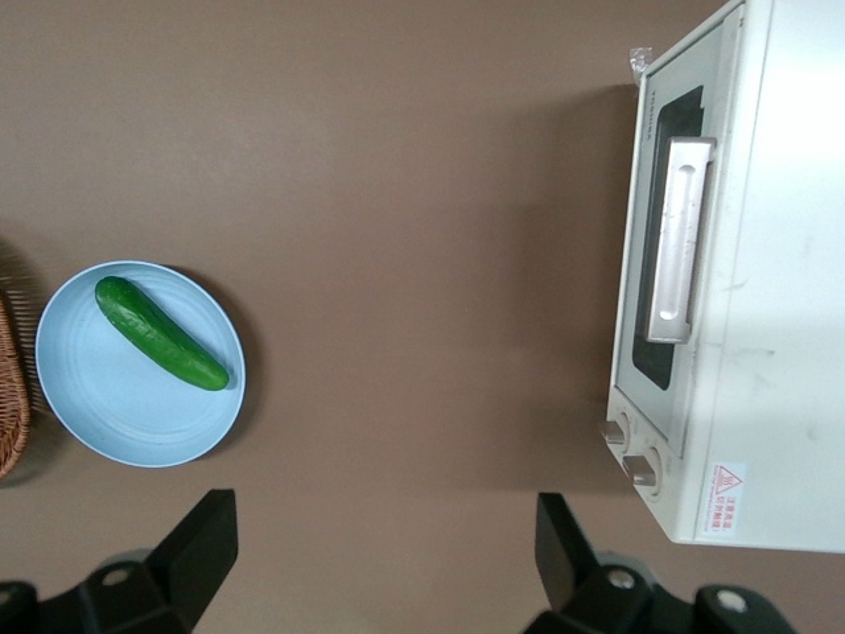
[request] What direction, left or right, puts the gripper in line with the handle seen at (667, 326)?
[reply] right
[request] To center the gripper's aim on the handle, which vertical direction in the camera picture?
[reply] up
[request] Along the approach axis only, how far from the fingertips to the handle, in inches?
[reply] 7.5
